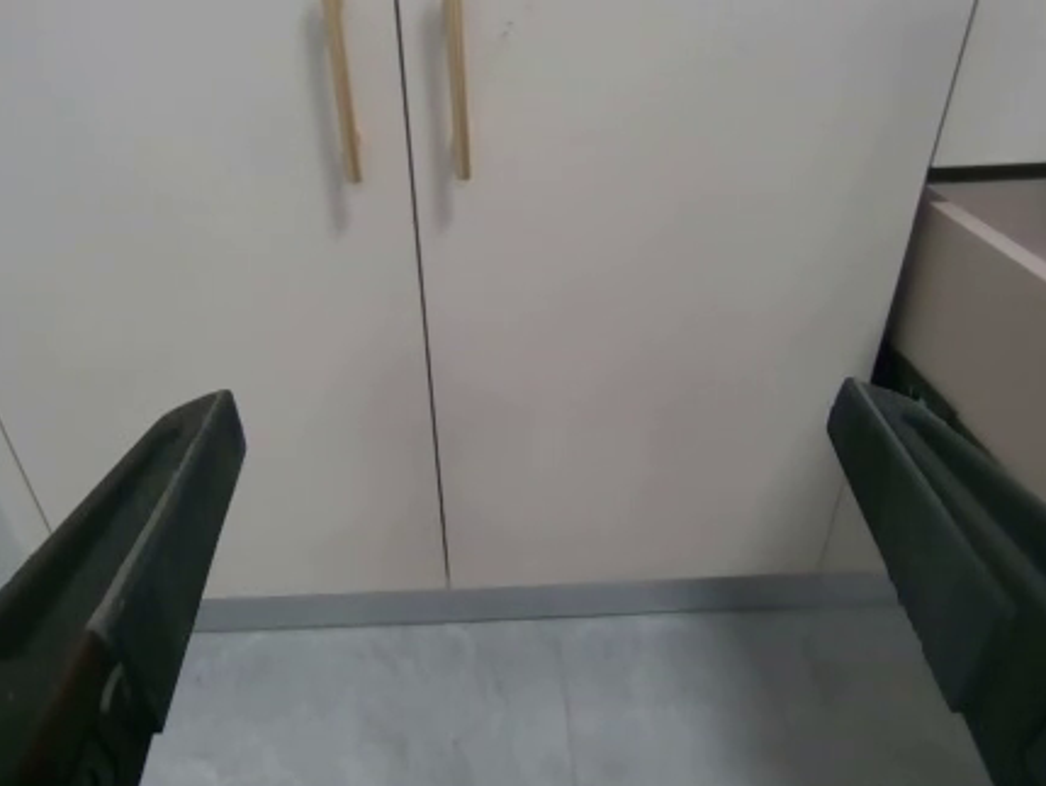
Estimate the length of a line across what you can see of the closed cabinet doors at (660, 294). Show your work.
True span: about 40.0 cm
Edges: (424, 294), (889, 294)
Span in the image = 889 - 424 = 465 px
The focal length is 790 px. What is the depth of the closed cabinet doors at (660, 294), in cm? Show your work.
Depth = focal length * true span / span in the image = 790 * 40.0 / 465 = 68.0 cm
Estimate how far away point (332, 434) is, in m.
0.747
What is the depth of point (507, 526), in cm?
82.4
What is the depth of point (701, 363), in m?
0.714
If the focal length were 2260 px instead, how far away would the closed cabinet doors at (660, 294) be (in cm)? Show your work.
Depth = focal length * true span / span in the image = 2260 * 40.0 / 465 = 194.4 cm
